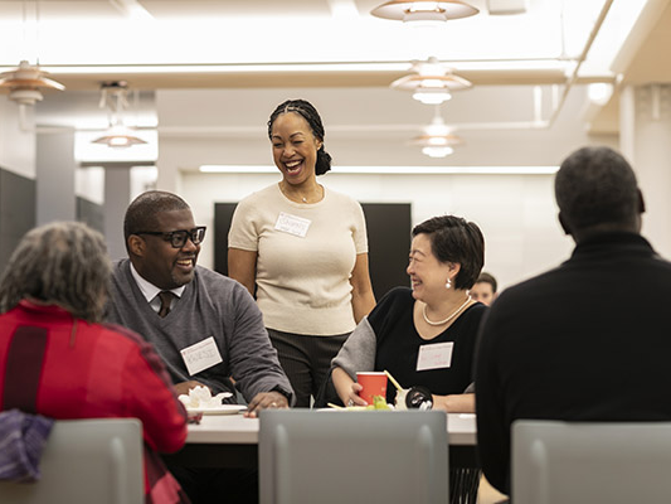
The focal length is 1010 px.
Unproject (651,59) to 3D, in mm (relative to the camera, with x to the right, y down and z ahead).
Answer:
(2171, -1319, 6938)

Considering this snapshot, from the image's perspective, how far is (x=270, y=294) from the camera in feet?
12.9

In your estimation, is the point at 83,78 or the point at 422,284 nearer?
the point at 422,284

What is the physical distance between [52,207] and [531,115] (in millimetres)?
7403

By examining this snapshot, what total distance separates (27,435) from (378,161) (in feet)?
25.6

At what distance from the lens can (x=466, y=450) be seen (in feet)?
8.26

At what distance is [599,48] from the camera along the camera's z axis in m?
7.96

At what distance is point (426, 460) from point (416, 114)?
766cm

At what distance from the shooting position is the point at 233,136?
9693 mm

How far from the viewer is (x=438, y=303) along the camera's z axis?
3.37 meters

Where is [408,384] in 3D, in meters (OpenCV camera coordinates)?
(0.24, 0.43, 3.29)

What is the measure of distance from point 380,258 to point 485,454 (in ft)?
24.2

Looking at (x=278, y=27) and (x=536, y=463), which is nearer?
(x=536, y=463)

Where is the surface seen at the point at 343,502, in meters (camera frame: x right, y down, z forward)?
(0.02, 0.57, 2.32)

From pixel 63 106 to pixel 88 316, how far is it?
1176cm

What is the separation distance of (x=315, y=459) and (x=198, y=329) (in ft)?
3.66

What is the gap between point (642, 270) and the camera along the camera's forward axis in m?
2.07

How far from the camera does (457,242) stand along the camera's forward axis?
11.2ft

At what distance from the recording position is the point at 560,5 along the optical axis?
7636 mm

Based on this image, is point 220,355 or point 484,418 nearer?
point 484,418

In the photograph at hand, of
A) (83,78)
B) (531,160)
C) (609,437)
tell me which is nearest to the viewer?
(609,437)

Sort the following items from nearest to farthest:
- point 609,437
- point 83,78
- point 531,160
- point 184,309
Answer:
point 609,437
point 184,309
point 83,78
point 531,160

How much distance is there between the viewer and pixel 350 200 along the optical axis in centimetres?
410
